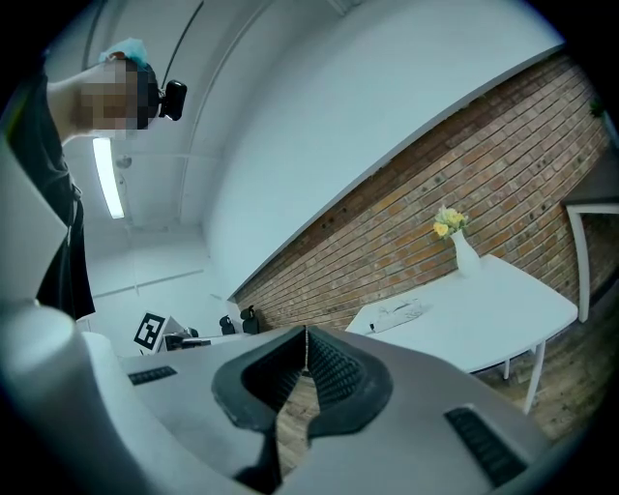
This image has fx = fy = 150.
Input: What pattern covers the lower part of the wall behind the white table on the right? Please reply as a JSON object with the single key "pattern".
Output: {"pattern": "brickwork"}
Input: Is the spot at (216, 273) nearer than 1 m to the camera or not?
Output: no
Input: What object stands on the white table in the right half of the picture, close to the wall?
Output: A white vase with flowers
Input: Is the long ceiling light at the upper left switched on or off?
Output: The ceiling light is switched on.
